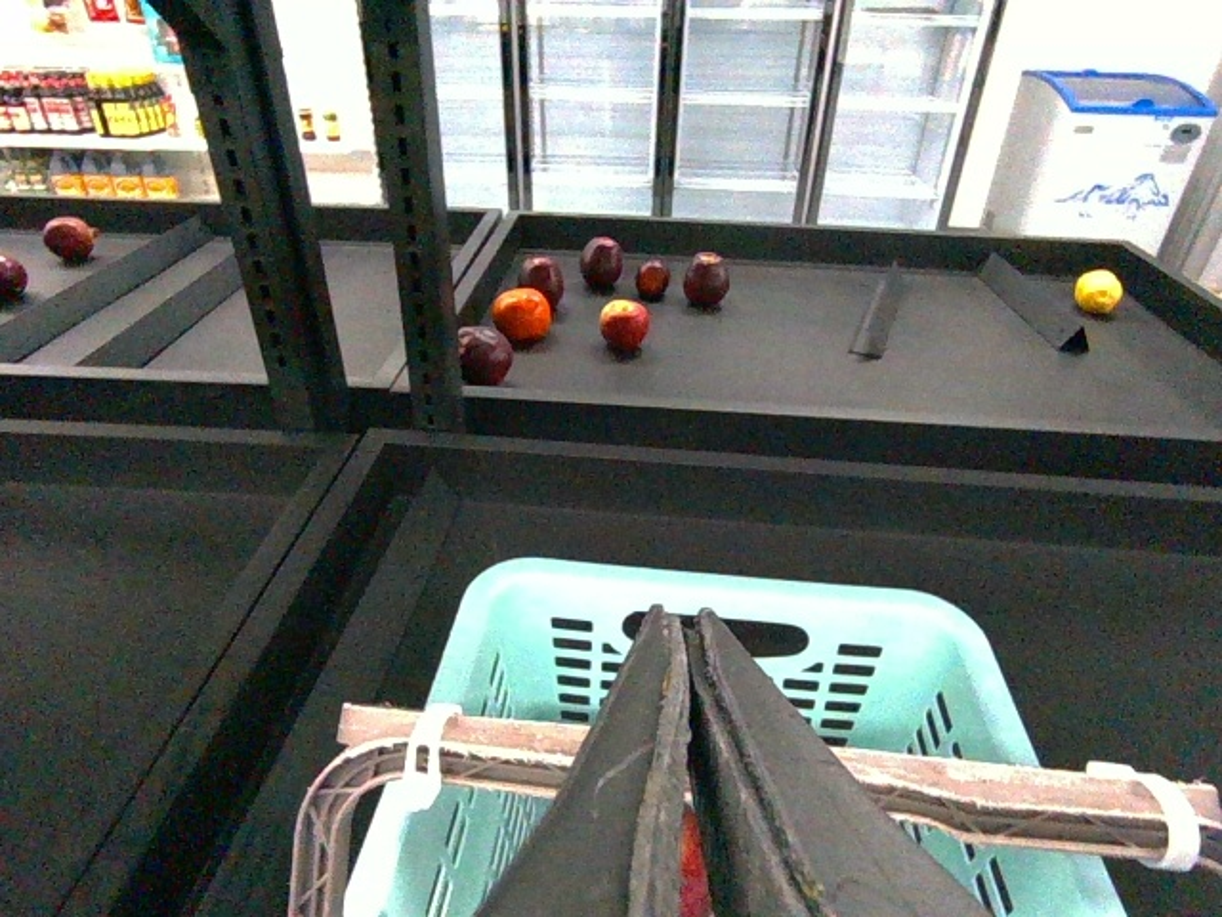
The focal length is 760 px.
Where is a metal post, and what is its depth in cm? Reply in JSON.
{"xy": [396, 37], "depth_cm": 60.5}
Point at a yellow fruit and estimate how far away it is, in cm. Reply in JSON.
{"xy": [1096, 291], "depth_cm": 127.1}
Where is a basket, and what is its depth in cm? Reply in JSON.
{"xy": [888, 669], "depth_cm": 44.8}
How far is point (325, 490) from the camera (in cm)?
73.2
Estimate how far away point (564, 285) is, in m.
1.389
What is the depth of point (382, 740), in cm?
22.5
